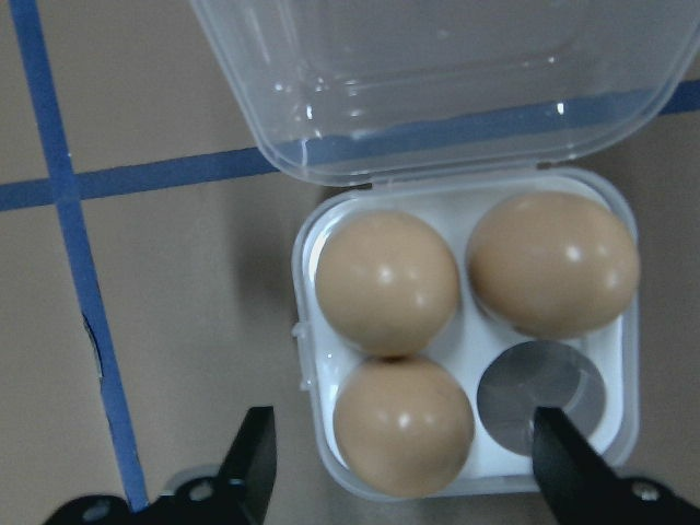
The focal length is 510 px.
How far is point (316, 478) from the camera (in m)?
0.206
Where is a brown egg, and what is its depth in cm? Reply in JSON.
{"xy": [401, 416], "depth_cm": 14.1}
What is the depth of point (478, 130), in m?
0.178
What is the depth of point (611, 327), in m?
0.158
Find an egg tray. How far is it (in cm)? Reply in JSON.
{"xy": [451, 205], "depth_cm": 15.4}
